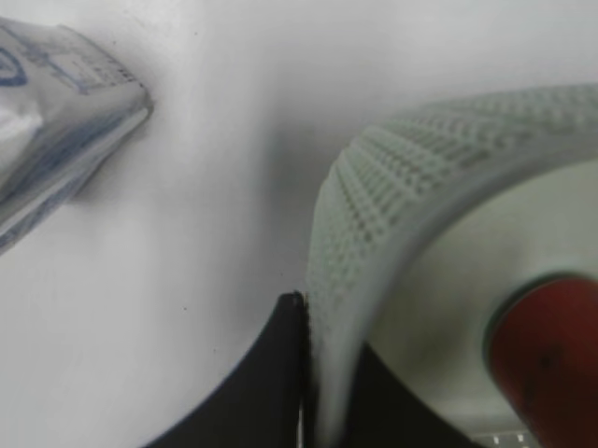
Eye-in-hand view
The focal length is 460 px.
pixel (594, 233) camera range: 161 millimetres.
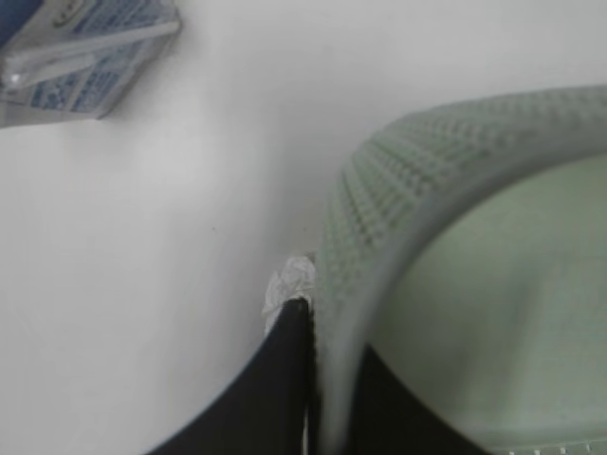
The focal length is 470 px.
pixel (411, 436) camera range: 65 millimetres.
